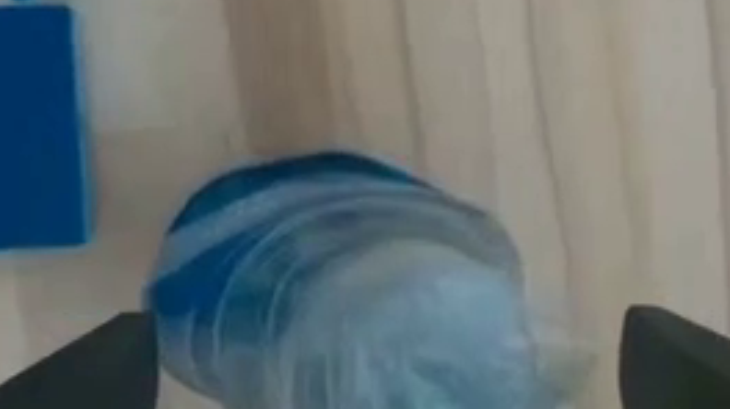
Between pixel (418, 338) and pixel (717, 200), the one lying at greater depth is pixel (717, 200).
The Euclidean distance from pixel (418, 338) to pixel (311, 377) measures 1.5 centimeters.
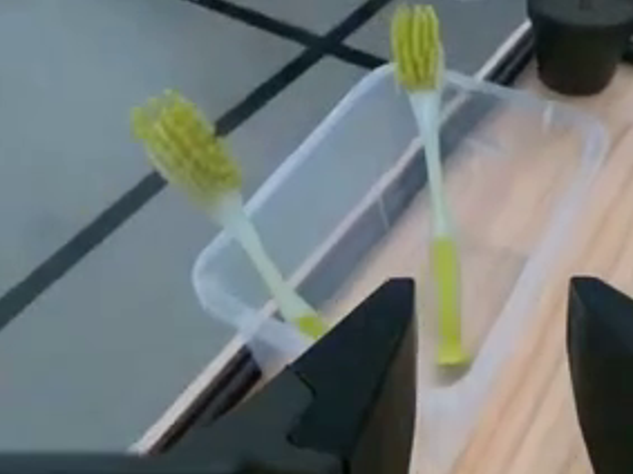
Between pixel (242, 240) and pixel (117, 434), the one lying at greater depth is pixel (117, 434).
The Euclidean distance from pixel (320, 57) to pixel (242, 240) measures 192.7 centimeters.
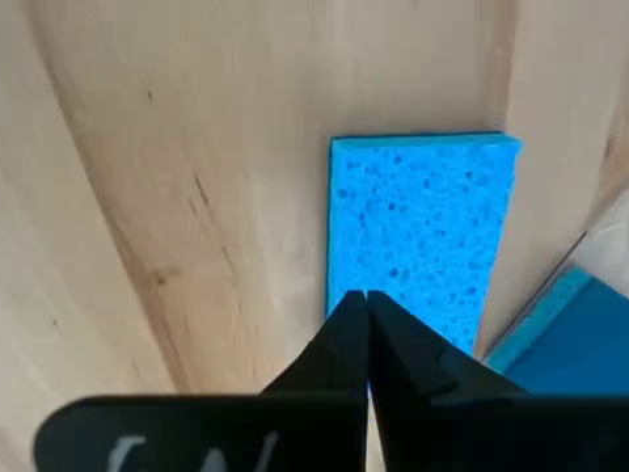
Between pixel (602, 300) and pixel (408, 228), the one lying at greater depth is pixel (602, 300).
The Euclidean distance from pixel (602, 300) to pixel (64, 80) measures 21.9 centimeters.
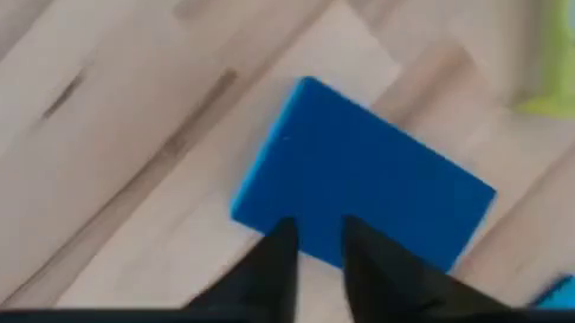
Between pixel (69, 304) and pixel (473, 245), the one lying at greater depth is pixel (473, 245).
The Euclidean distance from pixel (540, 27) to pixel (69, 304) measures 23.6 centimeters.
